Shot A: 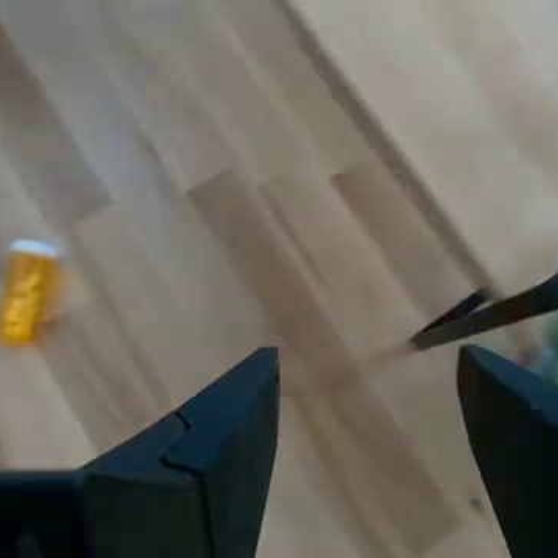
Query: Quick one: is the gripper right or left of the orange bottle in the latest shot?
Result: Right
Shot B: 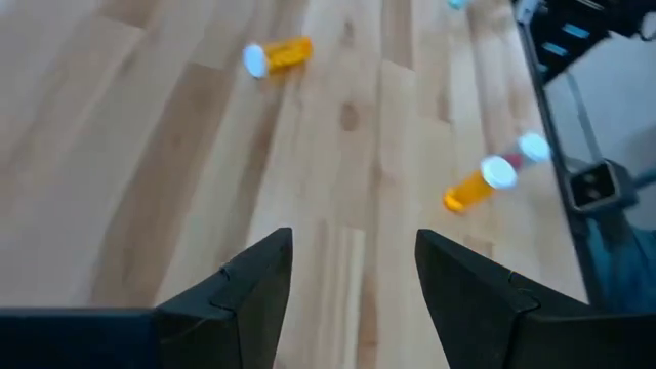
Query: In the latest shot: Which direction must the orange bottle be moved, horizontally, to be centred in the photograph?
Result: Left
